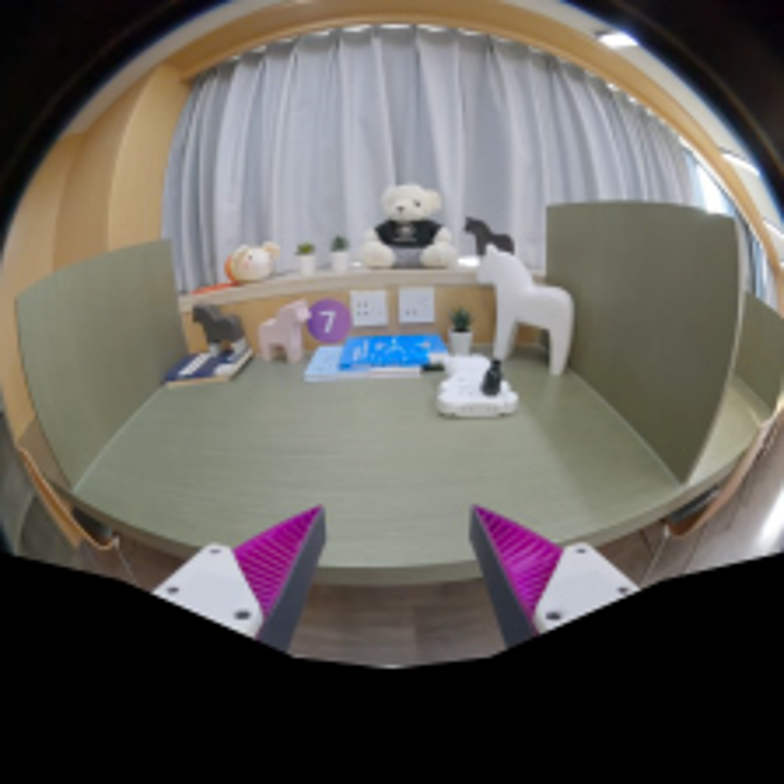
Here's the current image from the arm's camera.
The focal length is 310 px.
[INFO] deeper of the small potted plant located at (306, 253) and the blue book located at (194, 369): small potted plant
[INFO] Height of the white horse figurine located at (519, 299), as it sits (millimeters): 227
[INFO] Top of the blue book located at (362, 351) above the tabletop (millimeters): 29
